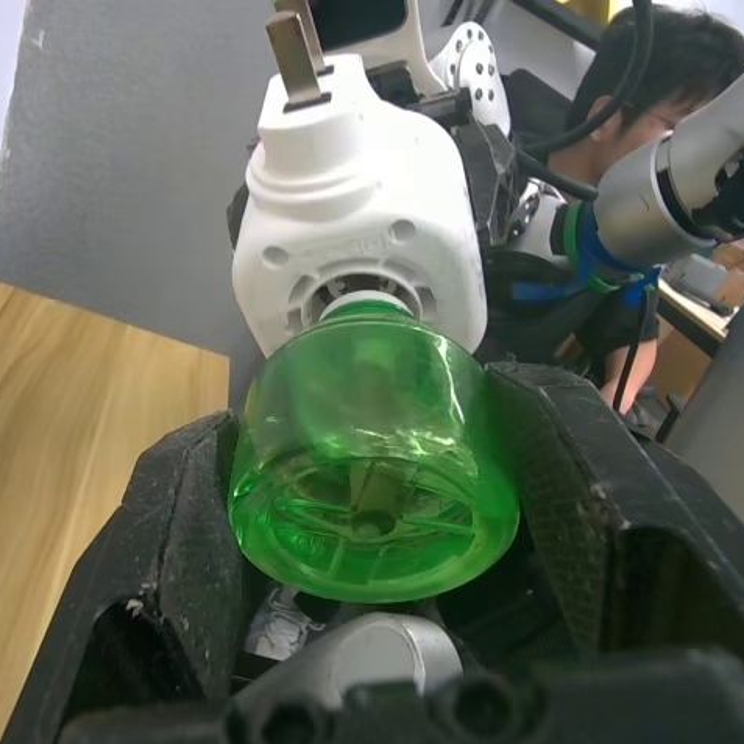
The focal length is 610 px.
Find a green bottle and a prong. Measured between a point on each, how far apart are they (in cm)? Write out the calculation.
Green bottle: at (373, 495), depth ~ 9.2 cm
Prong: at (301, 92), depth ~ 11.5 cm
Difference across the image ~ 7.3 cm
Depth difference = 11.5 - 9.2 = 2.3 cm
Total distance = sqrt(difference across the image**2 + depth difference**2) = sqrt(7.3**2 + 2.3**2) = 7.7 cm
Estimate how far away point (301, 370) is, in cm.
10.0
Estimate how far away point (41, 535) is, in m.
0.30
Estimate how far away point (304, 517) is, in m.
0.10
